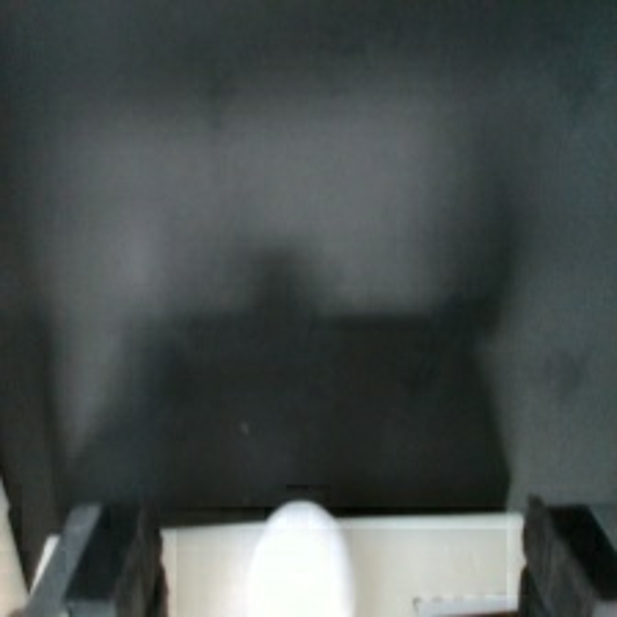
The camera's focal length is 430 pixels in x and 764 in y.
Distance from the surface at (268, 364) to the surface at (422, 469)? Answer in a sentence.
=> Taking depth into account, the surface at (422, 469) and the surface at (268, 364) are 4.1 centimetres apart.
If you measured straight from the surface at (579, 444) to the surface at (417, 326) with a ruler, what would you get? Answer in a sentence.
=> The surface at (417, 326) lies at a distance from the surface at (579, 444) of about 4.8 centimetres.
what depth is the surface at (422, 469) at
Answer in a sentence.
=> As far as I can tell, the surface at (422, 469) is 10.4 centimetres from the camera.
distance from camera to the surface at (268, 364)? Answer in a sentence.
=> The surface at (268, 364) has a depth from the camera of 9.3 centimetres.
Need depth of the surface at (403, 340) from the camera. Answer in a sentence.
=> From where the picture was taken, the surface at (403, 340) is about 9.3 centimetres away.
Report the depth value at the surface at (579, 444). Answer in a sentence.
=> The estimated depth of the surface at (579, 444) from the camera is 10.6 centimetres.
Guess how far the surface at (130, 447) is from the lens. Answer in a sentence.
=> The range from the camera to the surface at (130, 447) is 9.6 centimetres.
